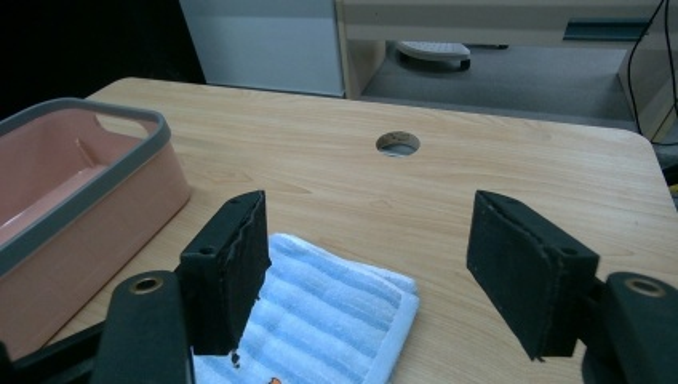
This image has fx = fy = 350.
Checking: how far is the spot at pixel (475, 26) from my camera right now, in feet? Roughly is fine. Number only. 4
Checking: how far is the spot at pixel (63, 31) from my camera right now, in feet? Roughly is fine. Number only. 4
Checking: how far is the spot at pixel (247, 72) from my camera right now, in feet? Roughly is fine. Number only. 5
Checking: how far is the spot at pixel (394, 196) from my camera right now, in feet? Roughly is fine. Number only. 1
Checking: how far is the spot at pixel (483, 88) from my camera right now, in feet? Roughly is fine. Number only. 5
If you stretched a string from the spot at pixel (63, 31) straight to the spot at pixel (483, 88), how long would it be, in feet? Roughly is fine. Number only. 6
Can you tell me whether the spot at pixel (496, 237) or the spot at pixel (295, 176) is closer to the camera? spot at pixel (496, 237)
